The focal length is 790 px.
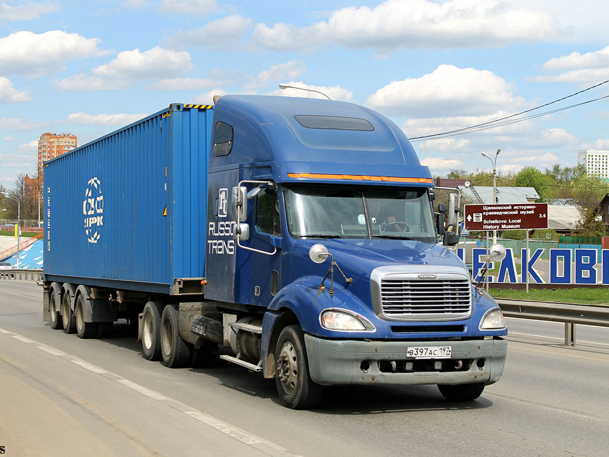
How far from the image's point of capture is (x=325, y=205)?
9001mm

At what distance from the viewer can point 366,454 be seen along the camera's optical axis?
6474mm

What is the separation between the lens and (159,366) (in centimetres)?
1210

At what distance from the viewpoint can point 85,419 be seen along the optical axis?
7.56 metres

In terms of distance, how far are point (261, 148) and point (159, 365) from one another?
4368 millimetres

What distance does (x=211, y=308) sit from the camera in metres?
11.3

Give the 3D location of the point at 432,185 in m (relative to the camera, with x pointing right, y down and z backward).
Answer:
(1.56, -0.52, -9.57)

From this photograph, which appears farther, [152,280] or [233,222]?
[152,280]

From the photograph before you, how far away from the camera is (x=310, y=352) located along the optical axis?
7903 millimetres

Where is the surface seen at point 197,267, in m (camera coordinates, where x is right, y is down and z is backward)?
(-1.58, 0.57, -11.62)

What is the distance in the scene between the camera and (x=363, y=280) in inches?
312

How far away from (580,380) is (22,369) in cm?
766

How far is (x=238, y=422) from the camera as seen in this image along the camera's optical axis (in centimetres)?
776

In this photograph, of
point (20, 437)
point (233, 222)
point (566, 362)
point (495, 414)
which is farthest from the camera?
point (566, 362)

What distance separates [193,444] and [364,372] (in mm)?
1983

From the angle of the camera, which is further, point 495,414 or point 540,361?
point 540,361

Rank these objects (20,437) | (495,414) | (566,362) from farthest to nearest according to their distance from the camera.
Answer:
(566,362), (495,414), (20,437)

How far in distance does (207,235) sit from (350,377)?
13.7ft

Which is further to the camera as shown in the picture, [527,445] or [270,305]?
[270,305]

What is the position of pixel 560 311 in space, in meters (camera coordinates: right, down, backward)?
(4.90, 1.59, -15.11)

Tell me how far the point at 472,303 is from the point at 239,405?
2791 mm

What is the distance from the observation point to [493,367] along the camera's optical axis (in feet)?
27.1

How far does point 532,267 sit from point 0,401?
27.2 meters
